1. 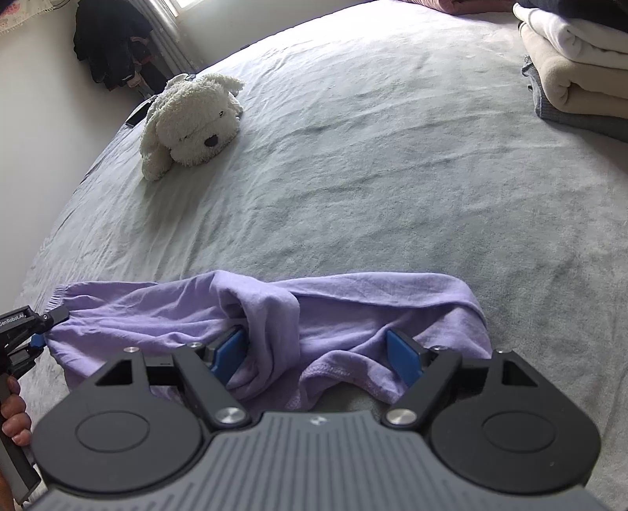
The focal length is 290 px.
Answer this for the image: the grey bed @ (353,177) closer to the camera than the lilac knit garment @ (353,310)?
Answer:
no
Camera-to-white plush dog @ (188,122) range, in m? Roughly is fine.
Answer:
0.35 metres
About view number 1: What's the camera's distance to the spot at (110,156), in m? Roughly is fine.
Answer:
0.93 metres
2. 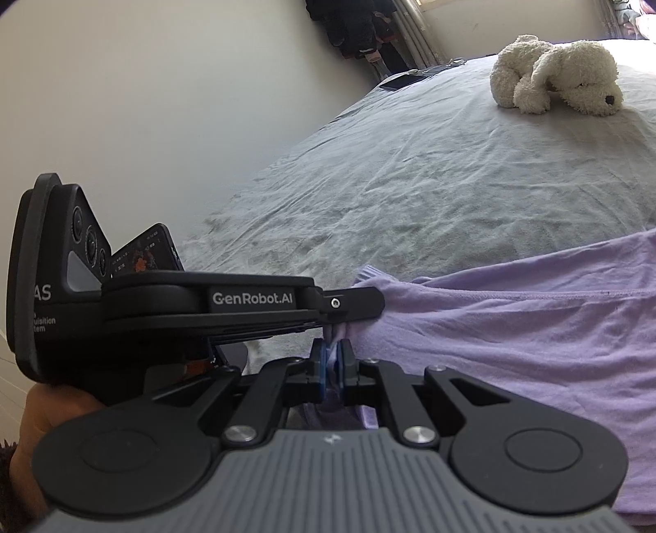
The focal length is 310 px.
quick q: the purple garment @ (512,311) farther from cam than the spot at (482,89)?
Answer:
no
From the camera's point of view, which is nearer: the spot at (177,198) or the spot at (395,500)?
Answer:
the spot at (395,500)
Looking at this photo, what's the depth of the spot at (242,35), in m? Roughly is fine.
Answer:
1.42 metres
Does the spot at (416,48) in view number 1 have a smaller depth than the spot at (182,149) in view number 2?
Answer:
yes
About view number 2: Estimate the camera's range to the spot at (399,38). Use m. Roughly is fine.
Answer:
1.90 metres
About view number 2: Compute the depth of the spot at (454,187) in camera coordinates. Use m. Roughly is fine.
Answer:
0.30 metres
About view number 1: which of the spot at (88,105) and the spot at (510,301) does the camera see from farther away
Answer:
the spot at (88,105)
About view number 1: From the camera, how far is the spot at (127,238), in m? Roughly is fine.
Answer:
0.37 metres
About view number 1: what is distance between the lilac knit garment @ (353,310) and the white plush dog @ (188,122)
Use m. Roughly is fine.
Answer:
0.36 metres
